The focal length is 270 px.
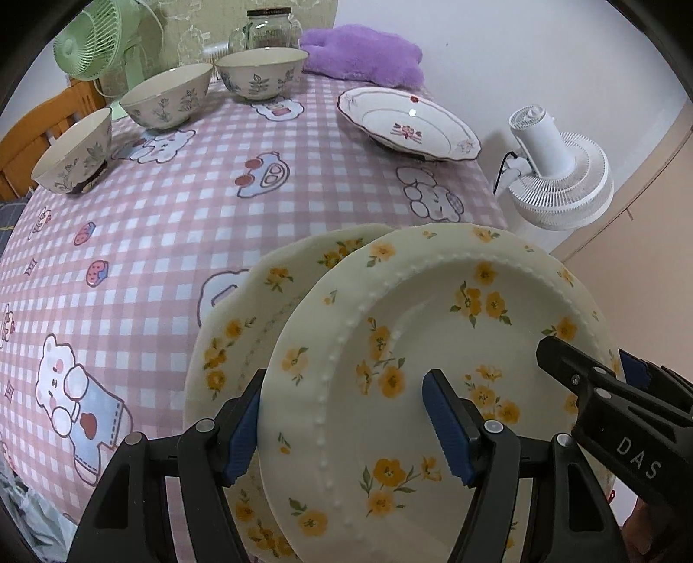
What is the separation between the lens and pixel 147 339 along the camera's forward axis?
139mm

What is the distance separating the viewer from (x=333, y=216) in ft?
0.661

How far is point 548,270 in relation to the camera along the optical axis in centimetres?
12.5

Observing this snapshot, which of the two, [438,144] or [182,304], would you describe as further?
[438,144]

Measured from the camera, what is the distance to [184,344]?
0.144 m

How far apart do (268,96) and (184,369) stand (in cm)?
33.6

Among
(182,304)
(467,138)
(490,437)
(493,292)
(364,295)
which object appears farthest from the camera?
(467,138)

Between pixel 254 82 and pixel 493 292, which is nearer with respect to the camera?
pixel 493 292

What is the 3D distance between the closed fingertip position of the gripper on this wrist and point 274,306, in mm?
53

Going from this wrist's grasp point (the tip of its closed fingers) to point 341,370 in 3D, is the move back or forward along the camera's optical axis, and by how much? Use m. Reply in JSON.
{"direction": "back", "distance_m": 0.029}

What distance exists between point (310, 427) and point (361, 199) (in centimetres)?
18.6

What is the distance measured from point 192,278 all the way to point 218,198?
7.8 centimetres

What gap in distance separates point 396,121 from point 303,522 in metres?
0.385

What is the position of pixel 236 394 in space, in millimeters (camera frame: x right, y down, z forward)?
(-58, 47, 122)

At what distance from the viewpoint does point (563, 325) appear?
4.73 inches

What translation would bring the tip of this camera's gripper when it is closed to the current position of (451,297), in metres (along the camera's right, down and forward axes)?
(0.053, -0.038, 0.001)

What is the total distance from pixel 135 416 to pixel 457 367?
19.7cm

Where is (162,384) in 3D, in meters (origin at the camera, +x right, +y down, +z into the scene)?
(-0.117, 0.051, 0.130)

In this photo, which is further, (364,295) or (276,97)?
(276,97)

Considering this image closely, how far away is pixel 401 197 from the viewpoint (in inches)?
8.86

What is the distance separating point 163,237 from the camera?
0.556 ft

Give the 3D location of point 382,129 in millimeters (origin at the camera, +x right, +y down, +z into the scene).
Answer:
(39, -205, 266)

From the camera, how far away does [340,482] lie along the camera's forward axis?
0.084 metres

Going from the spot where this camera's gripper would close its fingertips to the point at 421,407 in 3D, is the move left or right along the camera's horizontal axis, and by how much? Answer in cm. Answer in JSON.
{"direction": "right", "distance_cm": 3.5}

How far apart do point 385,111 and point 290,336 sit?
332 mm

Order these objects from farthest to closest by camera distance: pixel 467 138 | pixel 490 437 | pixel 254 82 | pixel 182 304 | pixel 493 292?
pixel 467 138 > pixel 254 82 > pixel 182 304 > pixel 493 292 > pixel 490 437

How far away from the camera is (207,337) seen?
0.376 feet
